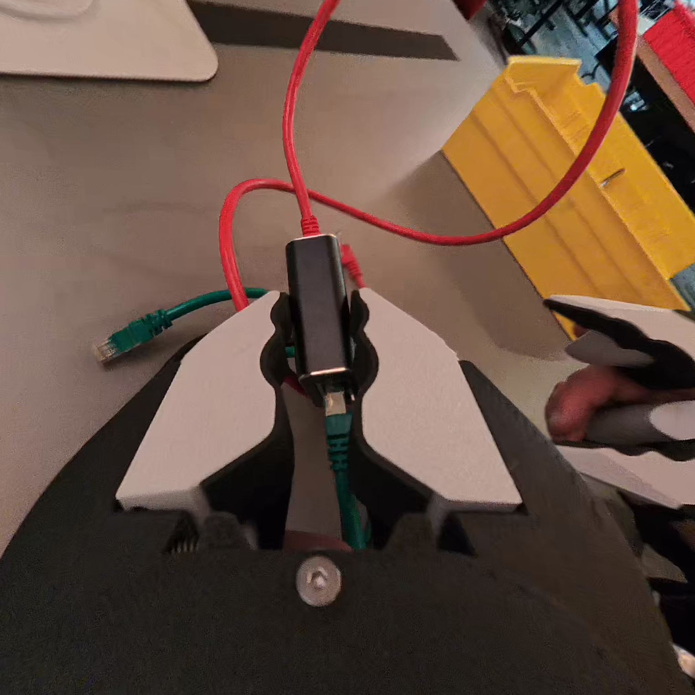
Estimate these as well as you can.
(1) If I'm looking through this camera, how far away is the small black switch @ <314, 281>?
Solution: 13.5 cm
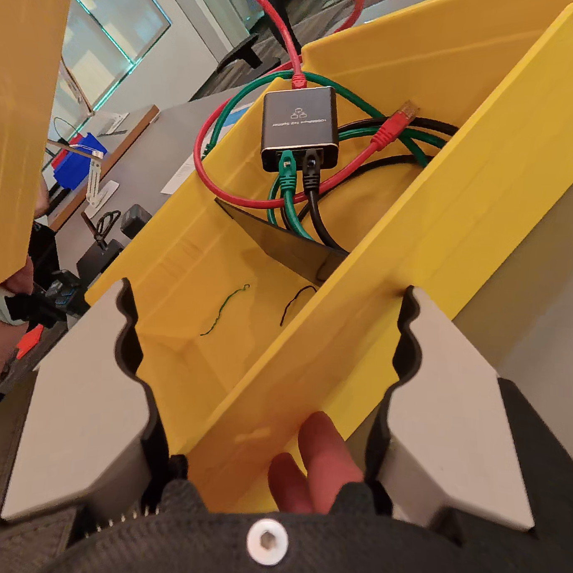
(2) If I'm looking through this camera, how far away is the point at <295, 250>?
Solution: 21.6 cm
